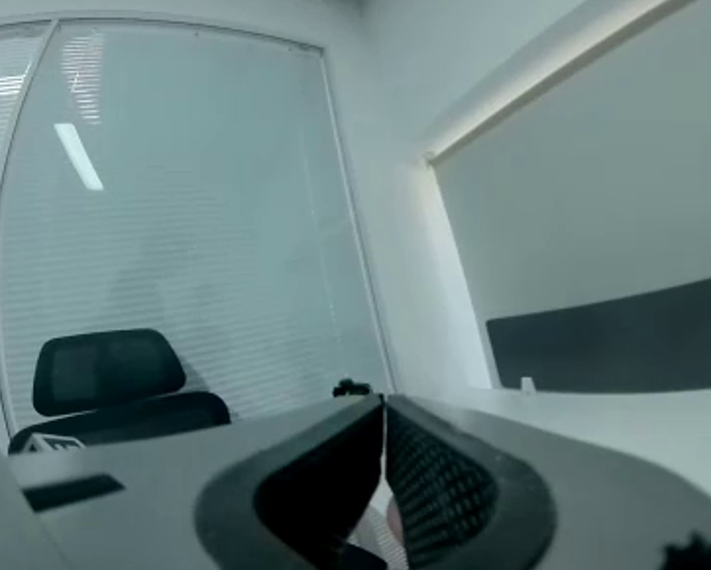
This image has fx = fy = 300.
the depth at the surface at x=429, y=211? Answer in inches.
Roughly 49 in.
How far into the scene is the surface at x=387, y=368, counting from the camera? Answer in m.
Roughly 1.04 m.
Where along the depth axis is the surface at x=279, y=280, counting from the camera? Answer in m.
Roughly 0.93 m.
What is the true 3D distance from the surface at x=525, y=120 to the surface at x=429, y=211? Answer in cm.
Roughly 54 cm.
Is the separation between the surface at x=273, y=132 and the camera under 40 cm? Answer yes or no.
No.
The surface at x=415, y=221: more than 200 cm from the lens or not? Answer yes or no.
No.
